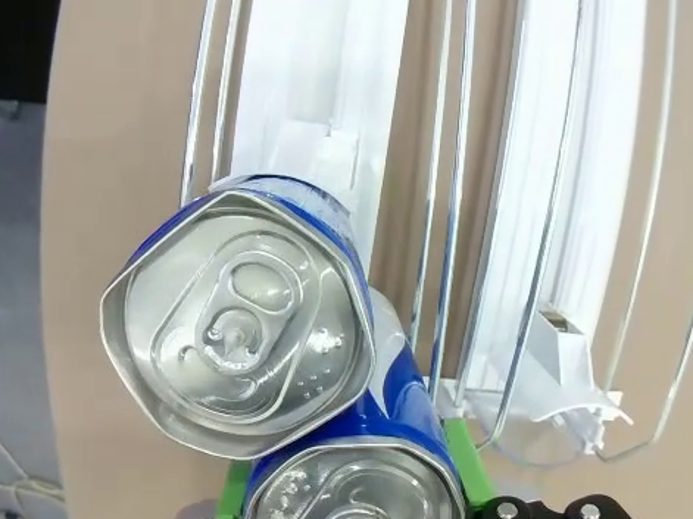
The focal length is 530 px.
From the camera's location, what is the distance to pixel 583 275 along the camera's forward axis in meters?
0.238

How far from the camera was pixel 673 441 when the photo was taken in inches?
10.60

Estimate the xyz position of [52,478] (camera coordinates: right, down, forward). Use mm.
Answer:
(-847, 612, 1270)

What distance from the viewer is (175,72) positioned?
21.6 cm

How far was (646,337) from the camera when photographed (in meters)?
0.253

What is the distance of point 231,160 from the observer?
8.82 inches

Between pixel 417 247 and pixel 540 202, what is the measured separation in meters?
0.061

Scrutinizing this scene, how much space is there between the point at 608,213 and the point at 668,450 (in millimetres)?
160

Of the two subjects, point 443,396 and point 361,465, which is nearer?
point 361,465

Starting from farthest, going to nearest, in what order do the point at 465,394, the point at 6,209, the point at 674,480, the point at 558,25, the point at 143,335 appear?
the point at 6,209 > the point at 674,480 > the point at 465,394 > the point at 558,25 > the point at 143,335

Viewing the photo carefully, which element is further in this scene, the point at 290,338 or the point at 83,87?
the point at 83,87

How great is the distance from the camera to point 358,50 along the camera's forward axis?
8.39 inches

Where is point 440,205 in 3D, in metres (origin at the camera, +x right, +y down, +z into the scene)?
(0.042, -0.024, 0.232)

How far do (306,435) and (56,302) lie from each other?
189mm

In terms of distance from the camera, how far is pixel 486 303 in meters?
0.239

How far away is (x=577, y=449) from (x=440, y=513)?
20.2 centimetres

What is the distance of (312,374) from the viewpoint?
100mm

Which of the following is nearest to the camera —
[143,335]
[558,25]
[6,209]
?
[143,335]

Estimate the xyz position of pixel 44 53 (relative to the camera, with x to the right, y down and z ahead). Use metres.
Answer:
(-0.450, -0.320, 0.675)

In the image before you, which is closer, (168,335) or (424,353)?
(168,335)

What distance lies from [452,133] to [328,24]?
7.1 centimetres

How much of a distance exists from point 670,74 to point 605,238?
0.307ft

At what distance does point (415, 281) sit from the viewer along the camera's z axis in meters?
0.239
